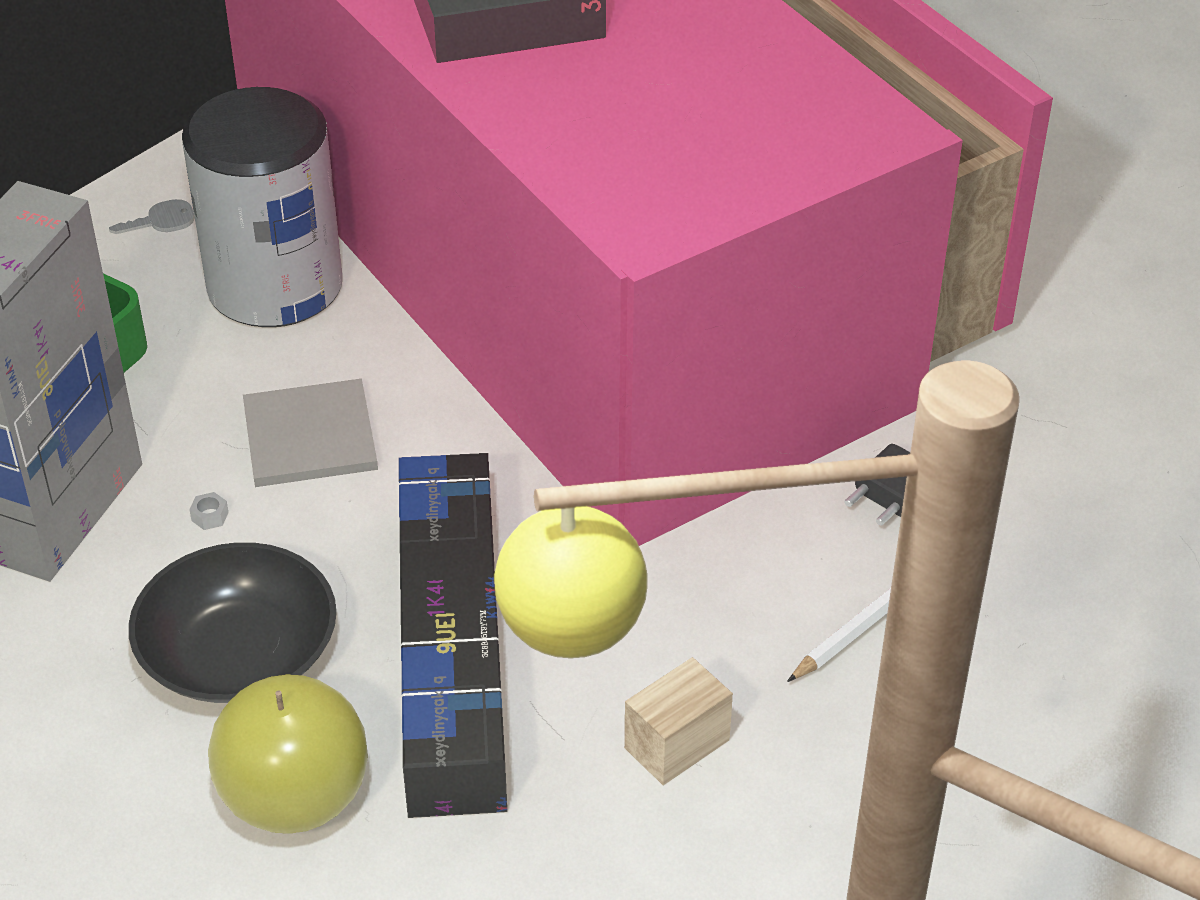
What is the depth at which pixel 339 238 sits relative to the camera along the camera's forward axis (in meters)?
1.236

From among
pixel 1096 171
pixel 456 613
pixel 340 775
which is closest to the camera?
pixel 340 775

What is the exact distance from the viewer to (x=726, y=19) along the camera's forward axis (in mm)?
1089

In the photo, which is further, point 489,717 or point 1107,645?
point 1107,645

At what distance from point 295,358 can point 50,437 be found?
0.181m

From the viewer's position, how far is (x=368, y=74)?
1.104m

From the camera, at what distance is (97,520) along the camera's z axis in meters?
1.081

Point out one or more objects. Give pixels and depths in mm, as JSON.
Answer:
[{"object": "ball", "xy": [571, 583], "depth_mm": 552}, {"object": "bowl", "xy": [231, 619], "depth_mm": 1032}]

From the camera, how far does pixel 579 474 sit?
1075mm

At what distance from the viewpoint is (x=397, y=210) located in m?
1.144

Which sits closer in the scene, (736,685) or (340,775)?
(340,775)

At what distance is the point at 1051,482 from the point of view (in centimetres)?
110.2

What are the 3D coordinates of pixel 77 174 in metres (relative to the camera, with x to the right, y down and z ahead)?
(-0.374, -0.197, 1.577)

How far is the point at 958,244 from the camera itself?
1.099 meters

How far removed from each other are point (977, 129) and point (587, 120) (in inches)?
8.01

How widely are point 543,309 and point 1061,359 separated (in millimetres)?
303

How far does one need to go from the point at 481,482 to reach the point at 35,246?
23.4 centimetres

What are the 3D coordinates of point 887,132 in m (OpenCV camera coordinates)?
(0.134, -0.148, 1.024)
